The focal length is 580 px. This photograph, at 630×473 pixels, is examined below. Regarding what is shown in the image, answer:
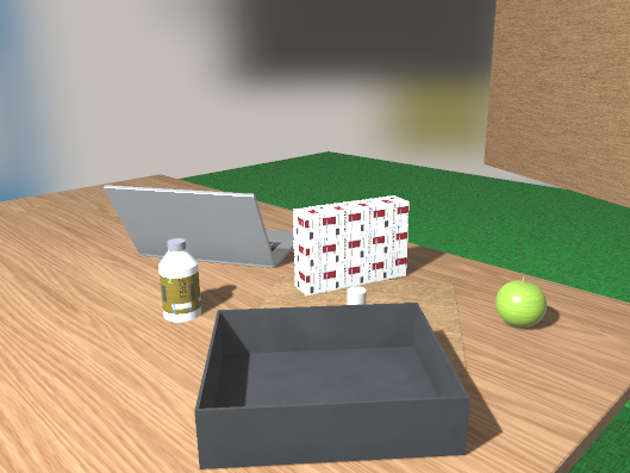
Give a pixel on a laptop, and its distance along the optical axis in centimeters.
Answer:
(200, 224), 117.2 centimeters

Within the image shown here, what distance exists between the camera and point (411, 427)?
0.640 meters

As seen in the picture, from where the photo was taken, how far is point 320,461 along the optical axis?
0.647 m

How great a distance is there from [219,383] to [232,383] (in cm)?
1.8

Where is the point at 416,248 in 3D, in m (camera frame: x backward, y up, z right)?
(-1.331, -0.028, 0.235)

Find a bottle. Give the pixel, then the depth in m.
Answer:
(179, 284), 0.966 m

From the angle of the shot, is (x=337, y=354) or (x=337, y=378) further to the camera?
(x=337, y=354)

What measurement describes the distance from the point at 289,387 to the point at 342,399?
7.6 cm

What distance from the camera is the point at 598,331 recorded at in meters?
0.935

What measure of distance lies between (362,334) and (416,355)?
86mm

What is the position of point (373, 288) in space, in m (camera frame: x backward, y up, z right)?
(-1.108, -0.101, 0.113)

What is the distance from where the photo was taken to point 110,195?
117.4cm

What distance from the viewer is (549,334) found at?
929mm

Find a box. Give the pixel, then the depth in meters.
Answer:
(349, 243), 1.087 meters

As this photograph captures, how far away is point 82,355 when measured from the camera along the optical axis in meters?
0.884

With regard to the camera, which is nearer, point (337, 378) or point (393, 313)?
point (337, 378)

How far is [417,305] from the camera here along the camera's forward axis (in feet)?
2.817

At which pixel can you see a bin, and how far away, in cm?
(328, 372), 82.1 cm

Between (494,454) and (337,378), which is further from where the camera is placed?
(337,378)

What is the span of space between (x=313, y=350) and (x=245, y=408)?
269 millimetres

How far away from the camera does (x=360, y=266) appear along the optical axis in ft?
3.649
